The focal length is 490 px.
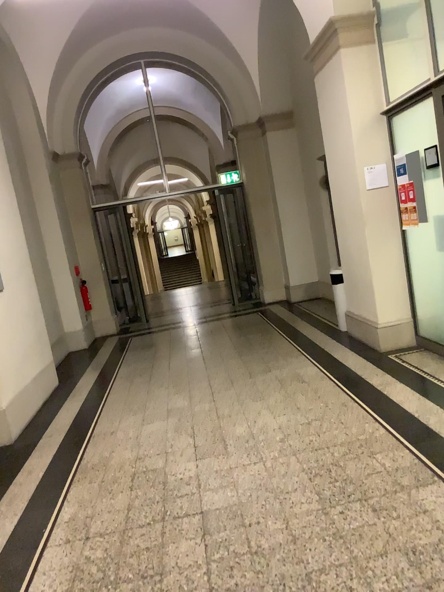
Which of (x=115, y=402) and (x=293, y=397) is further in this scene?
(x=115, y=402)

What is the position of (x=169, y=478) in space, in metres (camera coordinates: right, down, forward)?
(-0.31, 1.13, 2.95)

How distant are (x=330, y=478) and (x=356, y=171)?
294cm

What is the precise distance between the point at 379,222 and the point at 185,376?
240cm

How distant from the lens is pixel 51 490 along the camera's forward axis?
3.07 meters

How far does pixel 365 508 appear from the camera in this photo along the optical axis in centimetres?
232

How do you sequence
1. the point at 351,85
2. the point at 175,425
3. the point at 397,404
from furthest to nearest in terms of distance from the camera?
the point at 351,85 > the point at 175,425 > the point at 397,404

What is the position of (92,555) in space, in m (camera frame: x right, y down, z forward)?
(-0.61, 1.27, 2.35)

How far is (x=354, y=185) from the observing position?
15.1 feet

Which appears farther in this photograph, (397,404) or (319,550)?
(397,404)

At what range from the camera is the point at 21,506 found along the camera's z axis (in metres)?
2.92

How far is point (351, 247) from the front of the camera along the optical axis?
4.89 meters

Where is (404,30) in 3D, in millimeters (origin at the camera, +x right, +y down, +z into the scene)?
(1600, -2258, 4285)

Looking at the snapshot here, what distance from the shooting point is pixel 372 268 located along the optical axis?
4.68 meters

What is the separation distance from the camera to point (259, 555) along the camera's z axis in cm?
213

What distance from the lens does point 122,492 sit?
9.47ft

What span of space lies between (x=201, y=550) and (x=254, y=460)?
820 mm

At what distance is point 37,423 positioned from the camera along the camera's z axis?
14.1 feet

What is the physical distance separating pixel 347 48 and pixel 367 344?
9.13ft

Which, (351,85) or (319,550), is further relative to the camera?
(351,85)

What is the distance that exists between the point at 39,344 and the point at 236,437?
2.57 meters

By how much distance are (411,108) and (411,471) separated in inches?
111

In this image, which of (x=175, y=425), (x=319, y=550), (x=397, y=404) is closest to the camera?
(x=319, y=550)
